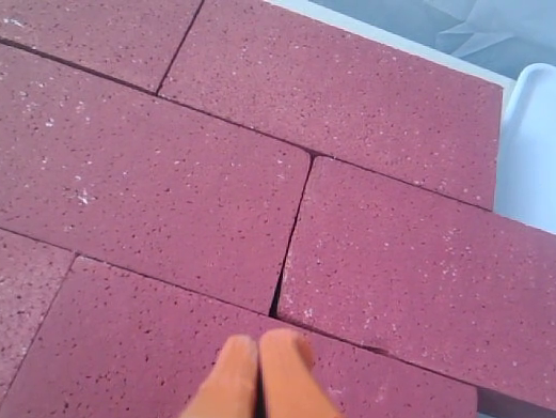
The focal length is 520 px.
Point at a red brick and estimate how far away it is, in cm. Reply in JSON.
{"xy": [333, 91], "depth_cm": 37.2}
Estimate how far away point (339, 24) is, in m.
0.493
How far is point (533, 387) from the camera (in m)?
0.302
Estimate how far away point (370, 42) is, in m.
0.400
